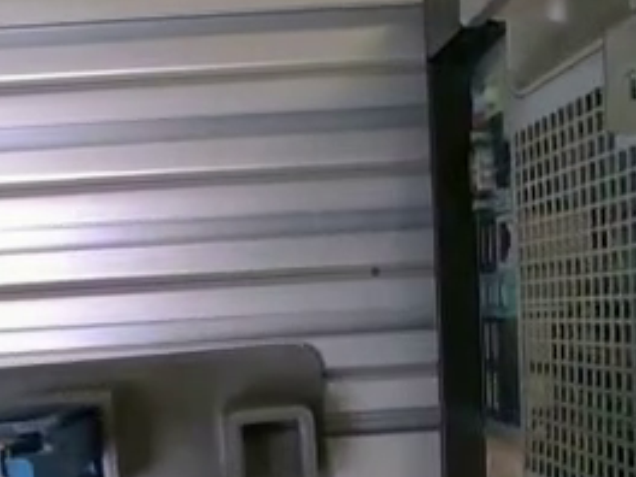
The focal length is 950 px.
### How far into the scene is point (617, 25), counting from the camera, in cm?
24.8 centimeters, roughly.

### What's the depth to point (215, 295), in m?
That's 0.367 meters.

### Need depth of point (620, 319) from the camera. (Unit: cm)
About 25.2 centimeters.

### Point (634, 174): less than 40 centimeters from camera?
Yes

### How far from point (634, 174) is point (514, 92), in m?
Around 0.086 meters.

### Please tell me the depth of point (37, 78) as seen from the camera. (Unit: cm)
Maybe 36.4 centimeters.

